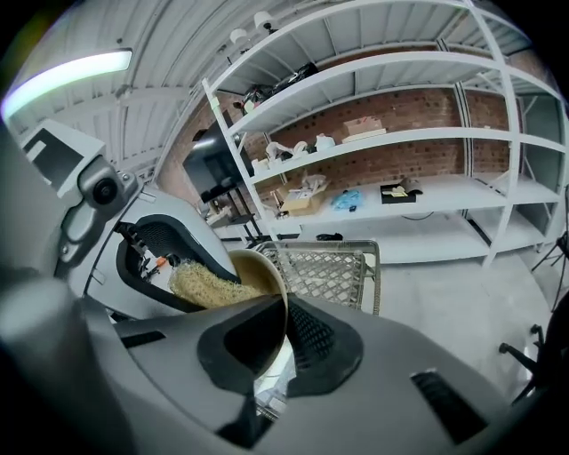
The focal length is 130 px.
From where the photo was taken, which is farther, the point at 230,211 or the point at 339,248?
the point at 230,211

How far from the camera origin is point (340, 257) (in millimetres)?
485

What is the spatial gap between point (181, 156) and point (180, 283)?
297.5 centimetres

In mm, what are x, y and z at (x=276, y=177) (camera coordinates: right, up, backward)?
(-128, 569, -1498)

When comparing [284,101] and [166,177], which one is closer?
[284,101]

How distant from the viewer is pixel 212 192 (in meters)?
1.477

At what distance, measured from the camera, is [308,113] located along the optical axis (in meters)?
0.958

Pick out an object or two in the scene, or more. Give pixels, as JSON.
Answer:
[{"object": "wire basket", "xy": [331, 267]}]

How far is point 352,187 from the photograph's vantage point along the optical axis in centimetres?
122.0

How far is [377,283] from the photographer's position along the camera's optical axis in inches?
13.29

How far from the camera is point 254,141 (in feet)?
4.476

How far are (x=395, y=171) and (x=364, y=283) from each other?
3.793ft

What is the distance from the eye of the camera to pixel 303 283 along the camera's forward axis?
0.445m

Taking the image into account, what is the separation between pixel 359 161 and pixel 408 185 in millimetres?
530

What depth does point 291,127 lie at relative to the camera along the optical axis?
1132mm

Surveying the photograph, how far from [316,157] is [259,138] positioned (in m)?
0.982

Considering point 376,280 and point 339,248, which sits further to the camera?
point 339,248

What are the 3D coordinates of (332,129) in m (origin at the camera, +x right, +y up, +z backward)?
(0.397, 0.863, -1.010)
